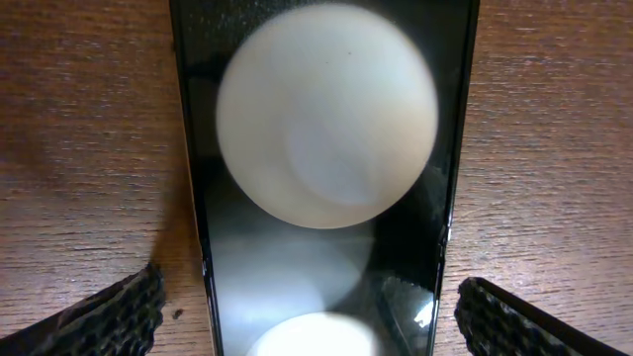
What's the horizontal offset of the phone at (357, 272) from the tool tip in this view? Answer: Around 0.013 m to the right.
